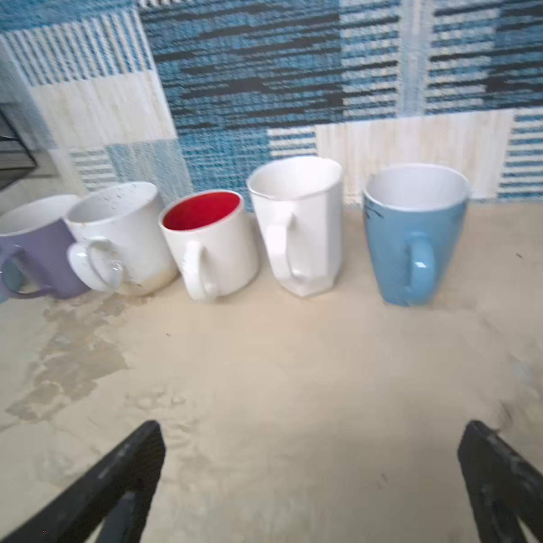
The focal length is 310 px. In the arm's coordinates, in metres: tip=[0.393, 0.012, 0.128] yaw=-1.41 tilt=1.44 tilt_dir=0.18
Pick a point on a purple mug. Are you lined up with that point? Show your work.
Purple mug: pixel (32, 234)
Going straight down, the gripper lands: below the picture
Offset right in the picture ≈ -0.280 m
Offset up in the picture ≈ 0.222 m
Picture right, in the arm's axes = (cos(yaw), sin(yaw)) = (cos(-1.41), sin(-1.41)) = (0.160, -0.987)
Picture up, in the arm's axes = (-sin(yaw), cos(yaw)) = (0.987, 0.160)
Move = offset right × picture right + offset up × picture up = -0.280 × (0.160, -0.987) + 0.222 × (0.987, 0.160) = (0.174, 0.312) m
Goal = tip + move = (0.393, 0.012) + (0.174, 0.312) = (0.567, 0.324) m
Distance to move = √(0.174² + 0.312²) = 0.357 m
Lined up (within 0.02 m)? 0.357 ≥ 0.02, so no
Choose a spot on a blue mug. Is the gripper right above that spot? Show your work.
Blue mug: pixel (418, 238)
Going straight down, the gripper lands: below the picture
Offset right in the picture ≈ 0.075 m
Offset up in the picture ≈ 0.138 m
Picture right, in the arm's axes = (cos(yaw), sin(yaw)) = (cos(-1.41), sin(-1.41)) = (0.160, -0.987)
Picture up, in the arm's axes = (-sin(yaw), cos(yaw)) = (0.987, 0.160)
Move = offset right × picture right + offset up × picture up = 0.075 × (0.160, -0.987) + 0.138 × (0.987, 0.160) = (0.148, -0.052) m
Goal = tip + move = (0.393, 0.012) + (0.148, -0.052) = (0.541, -0.040) m
Distance to move = √(0.148² + (-0.052)²) = 0.157 m
Lined up (within 0.02 m)? 0.157 ≥ 0.02, so no
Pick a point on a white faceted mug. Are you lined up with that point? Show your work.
White faceted mug: pixel (288, 211)
Going straight down, the gripper lands: below the picture
Offset right in the picture ≈ -0.017 m
Offset up in the picture ≈ 0.167 m
Picture right, in the arm's axes = (cos(yaw), sin(yaw)) = (cos(-1.41), sin(-1.41)) = (0.160, -0.987)
Picture up, in the arm's axes = (-sin(yaw), cos(yaw)) = (0.987, 0.160)
Move = offset right × picture right + offset up × picture up = -0.017 × (0.160, -0.987) + 0.167 × (0.987, 0.160) = (0.162, 0.043) m
Goal = tip + move = (0.393, 0.012) + (0.162, 0.043) = (0.555, 0.055) m
Distance to move = √(0.162² + 0.043²) = 0.168 m
Lined up (within 0.02 m)? 0.168 ≥ 0.02, so no
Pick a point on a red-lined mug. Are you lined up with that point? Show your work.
Red-lined mug: pixel (213, 247)
Going straight down, the gripper lands: below the picture
Offset right in the picture ≈ -0.094 m
Offset up in the picture ≈ 0.195 m
Picture right, in the arm's axes = (cos(yaw), sin(yaw)) = (cos(-1.41), sin(-1.41)) = (0.160, -0.987)
Picture up, in the arm's axes = (-sin(yaw), cos(yaw)) = (0.987, 0.160)
Move = offset right × picture right + offset up × picture up = -0.094 × (0.160, -0.987) + 0.195 × (0.987, 0.160) = (0.177, 0.124) m
Goal = tip + move = (0.393, 0.012) + (0.177, 0.124) = (0.570, 0.136) m
Distance to move = √(0.177² + 0.124²) = 0.216 m
Lined up (within 0.02 m)? 0.216 ≥ 0.02, so no
